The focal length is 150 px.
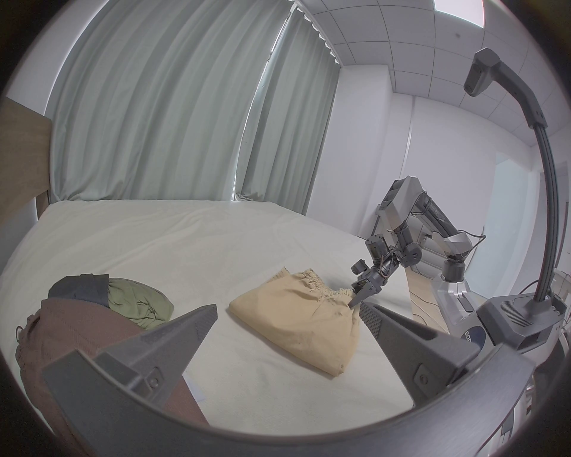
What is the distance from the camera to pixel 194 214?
785mm

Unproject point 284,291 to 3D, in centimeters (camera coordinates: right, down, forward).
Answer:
(-0.3, 14.6, 34.3)

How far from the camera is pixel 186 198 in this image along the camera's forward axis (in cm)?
108.0

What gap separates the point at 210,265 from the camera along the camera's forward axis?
0.412m

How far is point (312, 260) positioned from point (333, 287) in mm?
163

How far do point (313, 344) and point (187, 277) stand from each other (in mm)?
325

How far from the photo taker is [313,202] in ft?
7.786

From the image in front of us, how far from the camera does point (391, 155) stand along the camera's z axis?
2.175 m

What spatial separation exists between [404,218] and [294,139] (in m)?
1.773

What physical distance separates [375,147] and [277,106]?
1.480 meters

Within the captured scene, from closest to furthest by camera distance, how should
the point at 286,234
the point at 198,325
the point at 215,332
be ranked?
the point at 198,325 → the point at 215,332 → the point at 286,234

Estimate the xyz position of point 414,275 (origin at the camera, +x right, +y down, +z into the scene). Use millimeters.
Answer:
(1842, 670, 1738)

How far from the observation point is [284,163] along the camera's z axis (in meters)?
1.759

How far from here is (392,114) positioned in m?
2.017

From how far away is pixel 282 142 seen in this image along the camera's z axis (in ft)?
5.292

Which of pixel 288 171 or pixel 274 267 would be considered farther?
pixel 288 171

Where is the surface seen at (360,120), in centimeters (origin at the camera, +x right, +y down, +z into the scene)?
(111.0, -159.3, 183.6)

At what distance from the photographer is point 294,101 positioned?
1447 mm

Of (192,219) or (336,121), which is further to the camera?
(336,121)

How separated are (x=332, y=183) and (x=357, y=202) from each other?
1.518ft

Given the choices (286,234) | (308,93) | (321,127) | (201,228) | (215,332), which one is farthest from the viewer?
(321,127)

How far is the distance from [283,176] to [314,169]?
65.3 centimetres

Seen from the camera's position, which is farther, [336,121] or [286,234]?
[336,121]
